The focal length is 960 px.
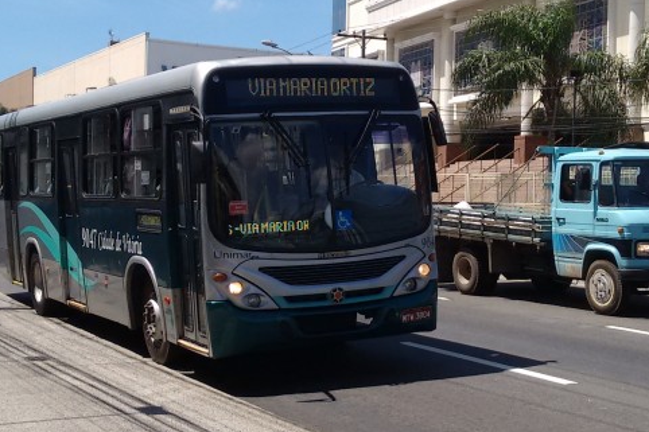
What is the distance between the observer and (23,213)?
49.6 ft

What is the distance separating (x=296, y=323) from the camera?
29.6 ft

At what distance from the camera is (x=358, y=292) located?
30.5 ft

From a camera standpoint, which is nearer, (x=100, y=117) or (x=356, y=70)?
(x=356, y=70)

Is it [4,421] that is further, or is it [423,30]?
[423,30]

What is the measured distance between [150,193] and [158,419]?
2.92m

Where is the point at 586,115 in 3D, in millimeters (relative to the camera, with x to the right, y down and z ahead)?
(8704, -3355, 32064)

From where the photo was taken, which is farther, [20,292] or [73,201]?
[20,292]

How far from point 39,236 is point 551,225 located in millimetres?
7981

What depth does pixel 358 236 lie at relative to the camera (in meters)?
9.25

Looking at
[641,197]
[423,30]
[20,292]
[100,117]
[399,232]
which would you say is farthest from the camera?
[423,30]

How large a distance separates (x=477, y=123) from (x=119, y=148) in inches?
979

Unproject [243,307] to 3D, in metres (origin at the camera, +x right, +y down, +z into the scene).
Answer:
(-0.75, 0.84, 8.83)

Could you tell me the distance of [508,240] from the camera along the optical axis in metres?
16.2

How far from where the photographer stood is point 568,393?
896cm

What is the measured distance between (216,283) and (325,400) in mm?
1485

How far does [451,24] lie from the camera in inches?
1738

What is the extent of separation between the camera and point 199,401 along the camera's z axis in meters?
8.86

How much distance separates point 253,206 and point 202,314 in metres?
1.19

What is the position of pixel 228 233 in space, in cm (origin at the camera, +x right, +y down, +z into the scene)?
(-89, 16, 886)

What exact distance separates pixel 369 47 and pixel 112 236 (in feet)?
139

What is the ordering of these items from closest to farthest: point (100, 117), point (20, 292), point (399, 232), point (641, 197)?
point (399, 232), point (100, 117), point (641, 197), point (20, 292)

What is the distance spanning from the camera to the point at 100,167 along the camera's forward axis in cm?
1178
